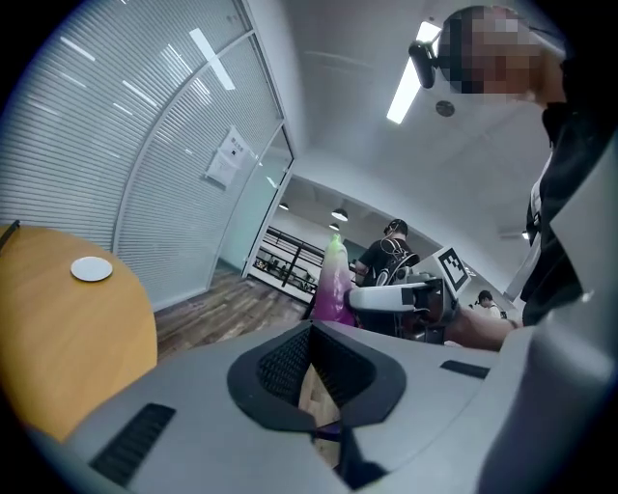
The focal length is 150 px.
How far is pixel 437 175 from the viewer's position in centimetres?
206.0

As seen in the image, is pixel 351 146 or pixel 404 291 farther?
pixel 351 146

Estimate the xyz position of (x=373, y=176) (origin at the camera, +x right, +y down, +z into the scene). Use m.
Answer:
(1.175, -1.333, 2.433)

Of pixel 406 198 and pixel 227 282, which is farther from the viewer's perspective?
pixel 406 198

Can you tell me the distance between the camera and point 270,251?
3.20m

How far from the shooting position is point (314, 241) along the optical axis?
13.677ft

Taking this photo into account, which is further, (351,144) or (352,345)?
(351,144)

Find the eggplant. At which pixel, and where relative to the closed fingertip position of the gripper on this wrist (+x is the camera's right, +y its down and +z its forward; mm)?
(335, 285), offset (21, -10, 53)

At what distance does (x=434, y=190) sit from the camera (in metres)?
2.34

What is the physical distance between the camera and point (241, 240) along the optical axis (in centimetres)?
213.0

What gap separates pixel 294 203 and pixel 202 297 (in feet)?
11.07

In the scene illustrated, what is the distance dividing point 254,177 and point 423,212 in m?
3.01

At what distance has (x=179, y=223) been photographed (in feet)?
2.96

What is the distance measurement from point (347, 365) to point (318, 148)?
3.09 metres

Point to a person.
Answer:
(386, 256)

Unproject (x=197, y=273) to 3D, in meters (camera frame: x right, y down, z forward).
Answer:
(-1.182, 0.274, 1.304)

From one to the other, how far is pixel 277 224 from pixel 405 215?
126.81 inches

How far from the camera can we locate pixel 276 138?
5.442 feet

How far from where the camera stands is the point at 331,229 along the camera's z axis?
417.1 cm
